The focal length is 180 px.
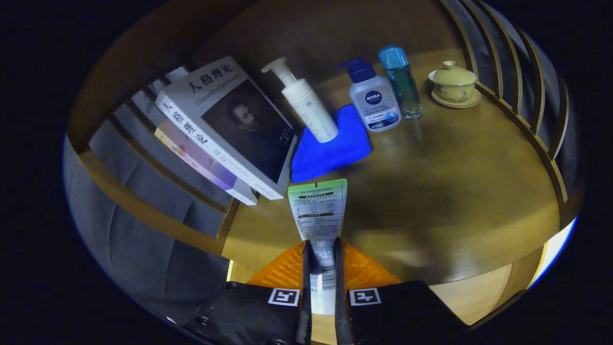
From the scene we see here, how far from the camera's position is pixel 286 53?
0.882 ft

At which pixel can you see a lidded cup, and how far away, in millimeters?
[454, 84], 162 millimeters

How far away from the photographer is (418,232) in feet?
0.49

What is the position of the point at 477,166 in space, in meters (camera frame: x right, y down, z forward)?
(0.200, -0.008, 0.139)

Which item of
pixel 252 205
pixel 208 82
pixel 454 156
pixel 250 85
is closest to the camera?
pixel 454 156

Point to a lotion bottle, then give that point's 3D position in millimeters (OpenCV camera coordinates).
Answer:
(373,100), at (92, -116, 220)

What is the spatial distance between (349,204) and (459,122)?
22.2 cm

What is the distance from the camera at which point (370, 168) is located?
23.8cm

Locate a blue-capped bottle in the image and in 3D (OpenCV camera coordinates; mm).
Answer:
(401, 81), at (126, -144, 191)

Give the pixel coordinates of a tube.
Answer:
[319, 212]

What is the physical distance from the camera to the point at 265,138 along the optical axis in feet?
0.95

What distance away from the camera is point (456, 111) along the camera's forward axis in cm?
19.8

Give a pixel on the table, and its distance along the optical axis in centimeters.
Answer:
(464, 185), 14.2 centimeters

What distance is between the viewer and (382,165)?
0.750ft

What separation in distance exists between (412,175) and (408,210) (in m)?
0.05

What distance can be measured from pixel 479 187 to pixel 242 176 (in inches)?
12.44

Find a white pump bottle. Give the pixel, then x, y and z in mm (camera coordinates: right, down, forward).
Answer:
(305, 103), at (-3, -120, 255)

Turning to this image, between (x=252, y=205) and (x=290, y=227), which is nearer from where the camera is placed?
(x=290, y=227)

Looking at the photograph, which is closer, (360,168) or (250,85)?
(360,168)

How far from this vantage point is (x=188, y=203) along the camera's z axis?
701 millimetres

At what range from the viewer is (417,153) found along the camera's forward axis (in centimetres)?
20.6

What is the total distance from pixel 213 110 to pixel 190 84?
0.198ft

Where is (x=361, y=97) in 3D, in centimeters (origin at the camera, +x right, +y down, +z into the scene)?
(7.4, -12.0, 22.0)
